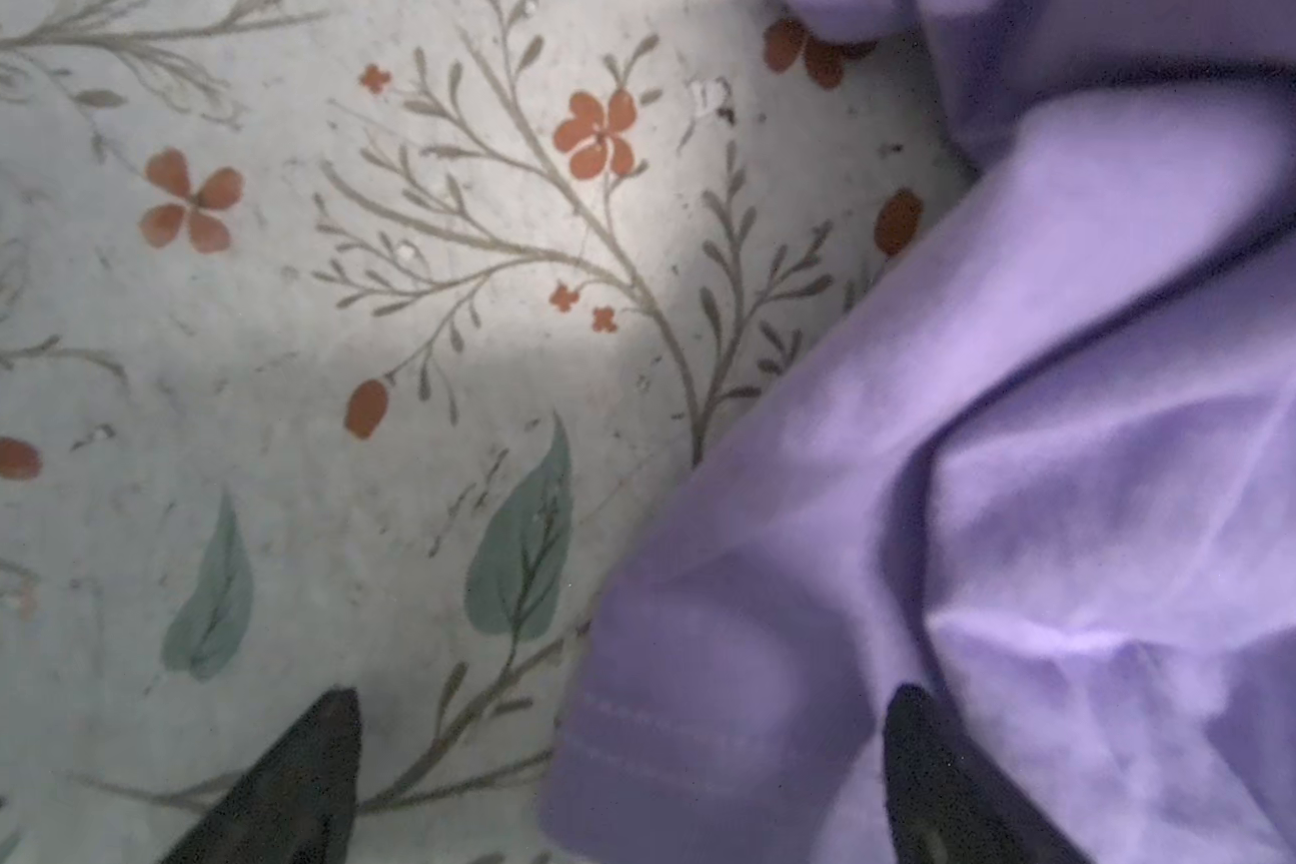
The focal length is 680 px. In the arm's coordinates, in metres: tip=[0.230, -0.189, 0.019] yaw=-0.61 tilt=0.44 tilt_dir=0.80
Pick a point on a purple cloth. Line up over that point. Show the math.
Purple cloth: pixel (1161, 478)
Going straight down, the gripper lands at: (609, 704)
Gap right in the picture ≈ 0.063 m
Gap up in the picture ≈ 0.037 m
Picture right, in the arm's axes = (cos(yaw), sin(yaw)) = (cos(-0.61), sin(-0.61)) = (0.820, -0.573)
Picture up, in the arm's axes = (-sin(yaw), cos(yaw)) = (0.573, 0.820)
Move = gap right * picture right + gap up * picture up = 0.063 * (0.820, -0.573) + 0.037 * (0.573, 0.820) = (0.073, -0.006) m
Goal = tip + move = (0.230, -0.189) + (0.073, -0.006) = (0.303, -0.195) m
Length of the move = sqrt(0.073^2 + (-0.006)^2) = 0.073 m
Lined up before the move (within 0.02 m)? 0.073 >= 0.02, so no
